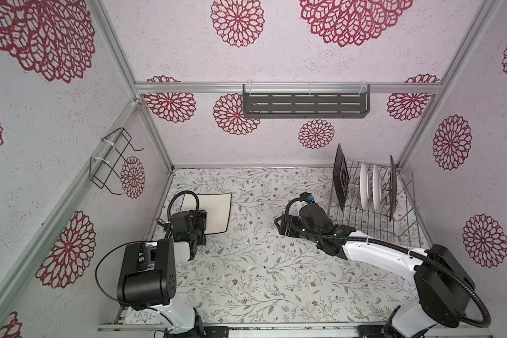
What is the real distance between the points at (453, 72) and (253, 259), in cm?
100.8
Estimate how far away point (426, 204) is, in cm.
110.0
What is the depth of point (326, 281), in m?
0.880
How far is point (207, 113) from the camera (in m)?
1.042
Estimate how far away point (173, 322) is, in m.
0.585
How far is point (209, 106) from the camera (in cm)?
102.3
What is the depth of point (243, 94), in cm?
90.9
